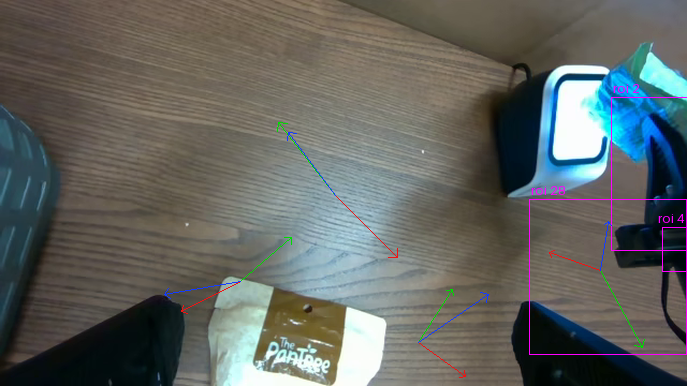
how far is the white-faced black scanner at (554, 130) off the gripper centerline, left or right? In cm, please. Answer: right: 19.6
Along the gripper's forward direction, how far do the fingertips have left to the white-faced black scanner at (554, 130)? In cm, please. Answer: 24.7
